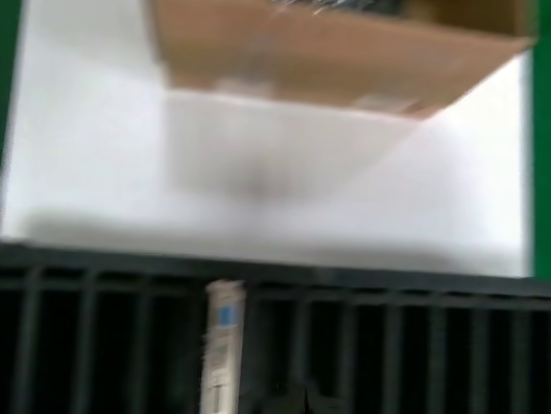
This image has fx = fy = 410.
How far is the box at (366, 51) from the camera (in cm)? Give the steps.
Physical span ≈ 31.0 cm
Opposite edges: (162, 51), (520, 51)
Span in the image = 520 - 162 = 358 px
Depth = focal length · physical span / span in the image = 410 · 31.0 / 358 = 35.5 cm
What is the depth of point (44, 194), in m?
0.406
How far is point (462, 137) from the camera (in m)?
0.495
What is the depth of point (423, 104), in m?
0.445
